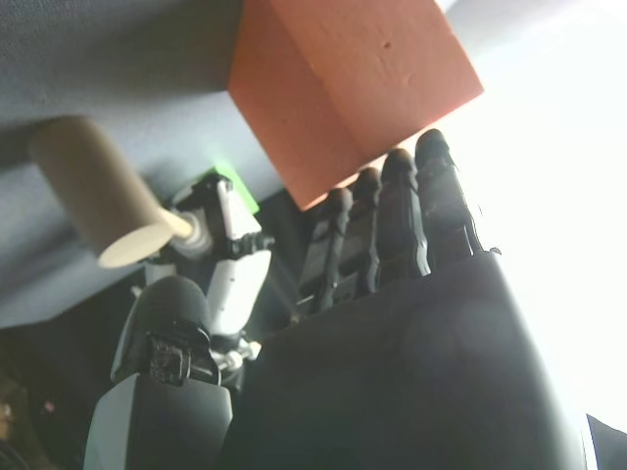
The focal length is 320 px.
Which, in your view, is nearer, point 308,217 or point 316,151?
point 316,151

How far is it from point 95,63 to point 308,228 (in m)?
0.778

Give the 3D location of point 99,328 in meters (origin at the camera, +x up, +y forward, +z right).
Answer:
(-0.170, 0.693, -0.510)

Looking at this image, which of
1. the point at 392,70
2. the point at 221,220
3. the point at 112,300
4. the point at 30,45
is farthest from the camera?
the point at 112,300

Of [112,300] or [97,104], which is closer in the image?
[97,104]

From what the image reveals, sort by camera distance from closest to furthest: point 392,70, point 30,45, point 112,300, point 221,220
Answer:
point 30,45 < point 392,70 < point 221,220 < point 112,300

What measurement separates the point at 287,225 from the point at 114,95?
741mm

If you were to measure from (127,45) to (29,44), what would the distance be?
3.9 centimetres

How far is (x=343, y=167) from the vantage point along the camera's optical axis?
0.571ft

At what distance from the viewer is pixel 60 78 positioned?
0.455ft

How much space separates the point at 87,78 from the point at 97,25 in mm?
31

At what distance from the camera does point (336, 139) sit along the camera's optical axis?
168mm

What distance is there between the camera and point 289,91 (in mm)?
177

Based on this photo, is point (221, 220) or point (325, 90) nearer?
point (325, 90)

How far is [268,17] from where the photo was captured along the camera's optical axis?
15.8 centimetres

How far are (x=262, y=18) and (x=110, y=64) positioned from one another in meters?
0.076

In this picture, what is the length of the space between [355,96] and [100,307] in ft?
2.553

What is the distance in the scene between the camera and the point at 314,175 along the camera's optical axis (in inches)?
7.86

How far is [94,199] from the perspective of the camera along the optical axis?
15.8cm

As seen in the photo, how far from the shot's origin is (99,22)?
12.6 cm

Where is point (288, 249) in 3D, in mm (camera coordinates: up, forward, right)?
(3, 904, -132)

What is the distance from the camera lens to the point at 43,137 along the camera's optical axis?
0.159 meters

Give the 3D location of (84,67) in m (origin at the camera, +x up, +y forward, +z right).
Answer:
(0.082, 0.142, -0.112)
